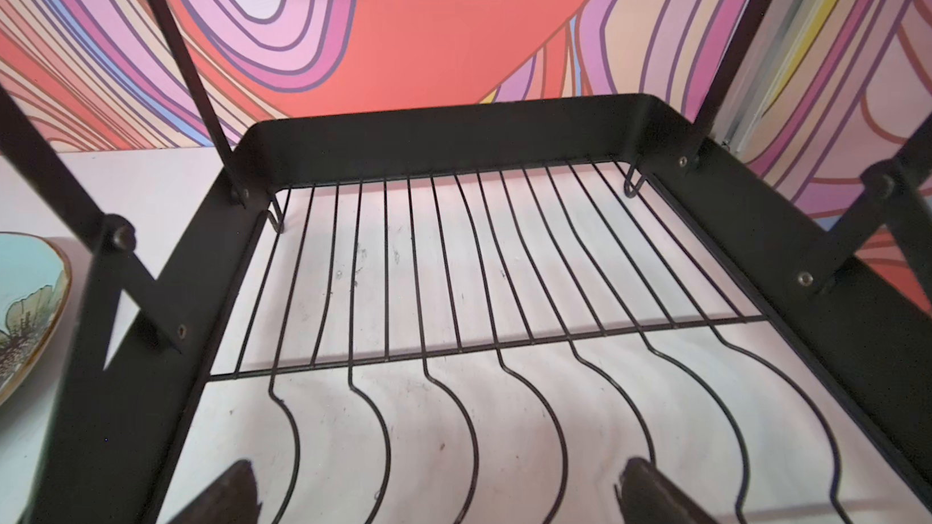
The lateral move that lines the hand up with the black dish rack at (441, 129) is 3 millimetres to the left.
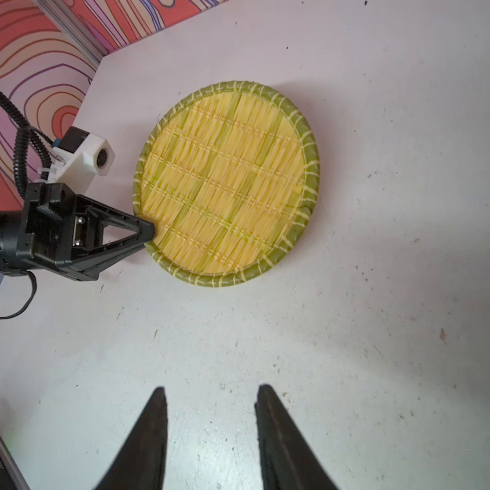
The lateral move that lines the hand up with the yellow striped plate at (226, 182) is 9 millimetres to the right.
